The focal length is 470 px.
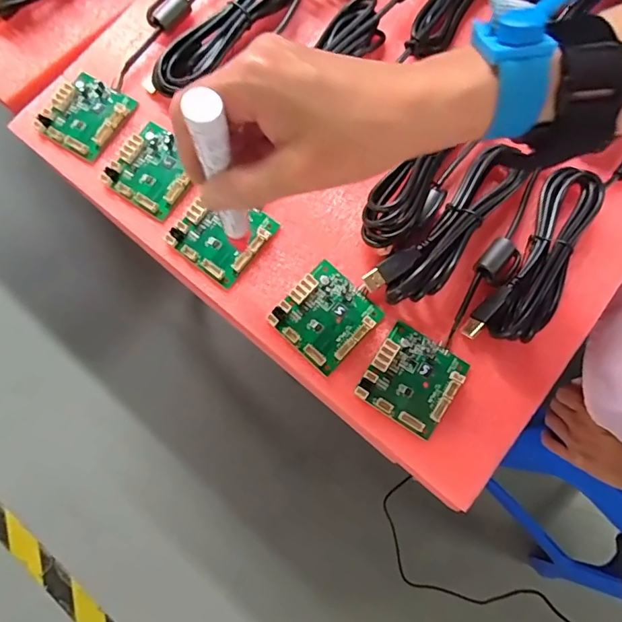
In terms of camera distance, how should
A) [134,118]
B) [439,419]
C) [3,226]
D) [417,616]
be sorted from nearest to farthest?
[439,419] → [134,118] → [417,616] → [3,226]

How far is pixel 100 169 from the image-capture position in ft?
1.143

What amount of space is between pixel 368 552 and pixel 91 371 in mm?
619

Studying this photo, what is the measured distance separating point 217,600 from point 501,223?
0.797 metres

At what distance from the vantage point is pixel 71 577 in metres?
0.815

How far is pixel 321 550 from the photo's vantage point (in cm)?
84.6

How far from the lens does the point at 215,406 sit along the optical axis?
3.165 ft

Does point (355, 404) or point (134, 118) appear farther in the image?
point (134, 118)

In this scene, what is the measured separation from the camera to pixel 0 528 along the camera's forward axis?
0.826 m

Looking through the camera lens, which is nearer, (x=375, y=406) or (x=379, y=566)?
(x=375, y=406)

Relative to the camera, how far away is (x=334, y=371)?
0.316 meters

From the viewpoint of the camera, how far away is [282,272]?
1.086 feet

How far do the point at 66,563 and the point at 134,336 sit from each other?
1.388ft

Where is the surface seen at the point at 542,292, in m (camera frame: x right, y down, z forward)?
(0.157, -0.013, 0.319)

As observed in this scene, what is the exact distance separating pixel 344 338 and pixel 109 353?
0.748 meters

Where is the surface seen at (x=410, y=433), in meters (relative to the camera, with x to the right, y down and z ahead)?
(0.065, 0.080, 0.311)

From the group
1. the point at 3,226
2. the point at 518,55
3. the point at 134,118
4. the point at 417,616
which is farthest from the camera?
the point at 3,226

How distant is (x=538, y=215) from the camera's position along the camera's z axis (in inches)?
13.50

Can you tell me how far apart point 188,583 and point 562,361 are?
75.5cm

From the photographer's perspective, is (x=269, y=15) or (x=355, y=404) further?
(x=269, y=15)

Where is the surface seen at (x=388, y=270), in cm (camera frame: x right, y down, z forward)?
(5.2, -2.7, 31.8)

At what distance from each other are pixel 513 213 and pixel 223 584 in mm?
795

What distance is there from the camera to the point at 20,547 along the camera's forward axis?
0.824 meters
